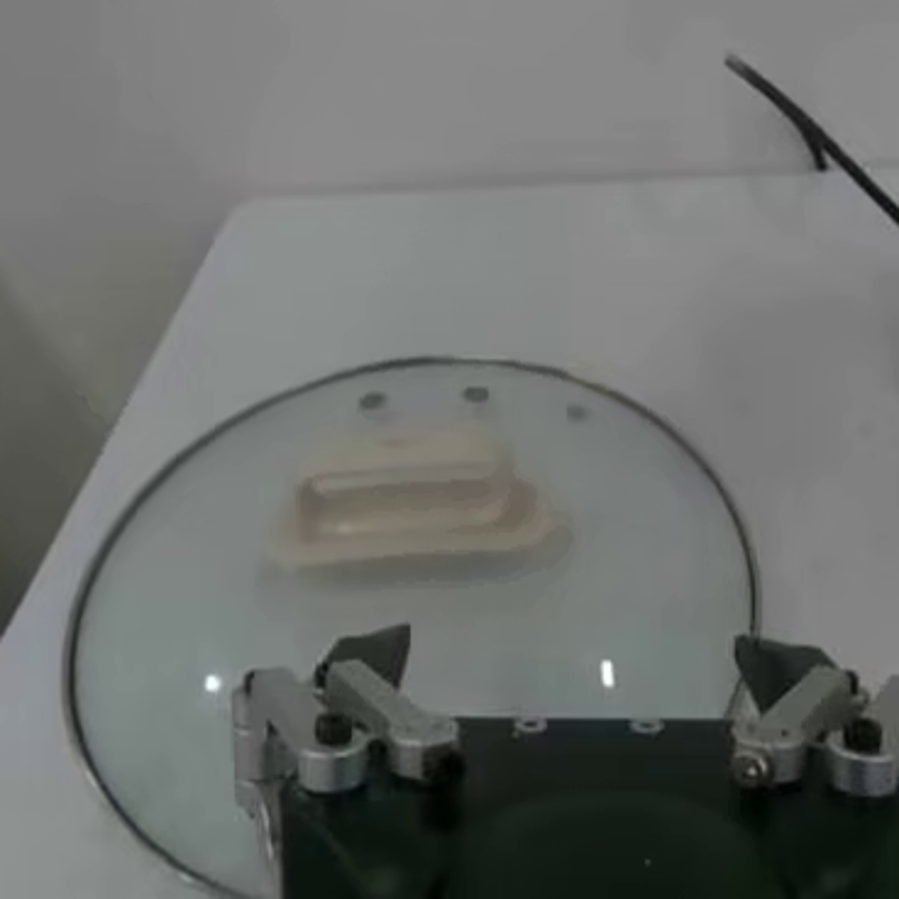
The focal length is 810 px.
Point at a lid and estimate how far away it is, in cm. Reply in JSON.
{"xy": [470, 502], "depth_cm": 31.8}
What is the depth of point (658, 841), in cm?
13.1
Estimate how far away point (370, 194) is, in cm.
61.3
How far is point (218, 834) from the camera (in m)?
0.265
